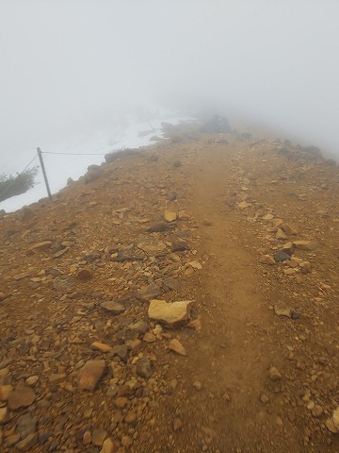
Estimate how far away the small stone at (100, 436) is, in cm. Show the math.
Edges: (99, 428), (99, 446)
Real size ~ 22.9 cm
Size in pixels = 446 - 428 = 18 px
Focal length ~ 270 px
Distance = focal length * real size / size in pixels = 270 * 22.9 / 18 = 343.5 cm
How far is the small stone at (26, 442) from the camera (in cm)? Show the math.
Edges: (18, 449), (37, 433)
Real size ~ 30.2 cm
Size in pixels = sqrt((37 - 18)**2 + (449 - 433)**2) = 25 px
Distance = focal length * real size / size in pixels = 270 * 30.2 / 25 = 326.2 cm
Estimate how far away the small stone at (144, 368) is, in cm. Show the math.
Edges: (145, 358), (145, 379)
Real size ~ 33.8 cm
Size in pixels = 379 - 358 = 21 px
Distance = focal length * real size / size in pixels = 270 * 33.8 / 21 = 434.6 cm
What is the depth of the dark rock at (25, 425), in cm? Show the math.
Edges: (26, 413), (26, 435)
Real size ~ 29.2 cm
Size in pixels = 435 - 413 = 22 px
Distance = focal length * real size / size in pixels = 270 * 29.2 / 22 = 358.4 cm
